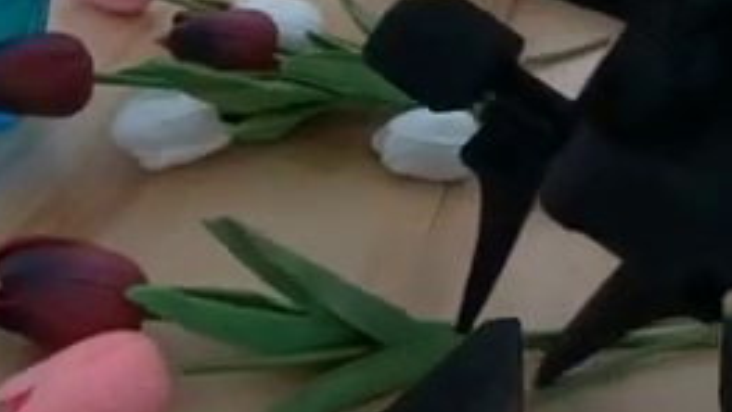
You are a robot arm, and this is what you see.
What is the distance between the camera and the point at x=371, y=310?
13.2 inches.
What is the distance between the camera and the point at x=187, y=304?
12.3 inches.
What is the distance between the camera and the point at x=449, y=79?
11.3 inches.
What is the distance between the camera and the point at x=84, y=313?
11.7 inches.
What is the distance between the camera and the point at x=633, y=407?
13.3 inches.
